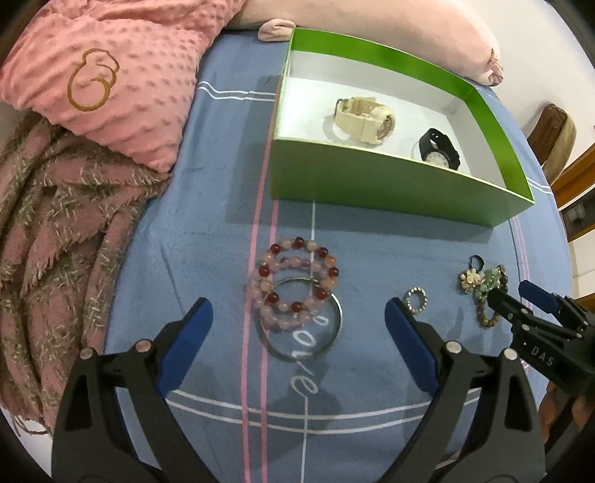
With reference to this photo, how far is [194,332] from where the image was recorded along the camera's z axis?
3.44 inches

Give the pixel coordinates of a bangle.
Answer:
(337, 327)

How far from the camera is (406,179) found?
146 mm

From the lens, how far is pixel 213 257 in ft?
0.55

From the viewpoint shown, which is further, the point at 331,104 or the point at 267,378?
the point at 331,104

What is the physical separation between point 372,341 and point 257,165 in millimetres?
177

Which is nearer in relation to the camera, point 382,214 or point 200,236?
point 200,236

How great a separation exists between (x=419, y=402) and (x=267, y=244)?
194 mm

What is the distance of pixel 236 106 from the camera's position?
0.729ft

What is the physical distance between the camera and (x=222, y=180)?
0.19 meters

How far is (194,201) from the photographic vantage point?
0.586 feet

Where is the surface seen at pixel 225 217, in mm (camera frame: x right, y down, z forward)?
(-58, -15, 178)

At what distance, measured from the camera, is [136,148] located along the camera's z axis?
143mm

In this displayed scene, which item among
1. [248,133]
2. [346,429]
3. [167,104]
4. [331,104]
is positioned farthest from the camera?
[331,104]

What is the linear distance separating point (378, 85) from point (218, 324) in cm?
33.8

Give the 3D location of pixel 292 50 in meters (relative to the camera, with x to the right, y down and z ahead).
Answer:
(-0.006, -0.229, 0.212)

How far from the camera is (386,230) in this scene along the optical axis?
0.622 ft

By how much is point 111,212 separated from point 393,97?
0.36 m
